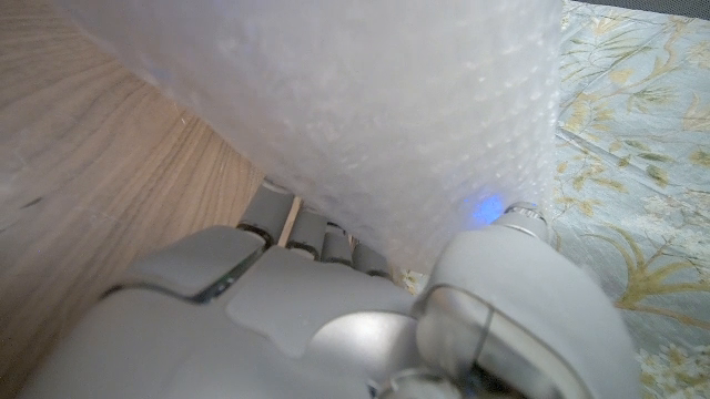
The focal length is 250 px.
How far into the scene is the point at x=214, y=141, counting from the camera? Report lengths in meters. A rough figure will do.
about 0.28m

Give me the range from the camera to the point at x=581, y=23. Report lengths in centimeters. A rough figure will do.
about 68cm

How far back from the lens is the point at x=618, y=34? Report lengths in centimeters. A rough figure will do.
about 60cm

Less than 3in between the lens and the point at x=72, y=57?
no

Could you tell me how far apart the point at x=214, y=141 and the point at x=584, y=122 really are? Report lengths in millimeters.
about 708mm

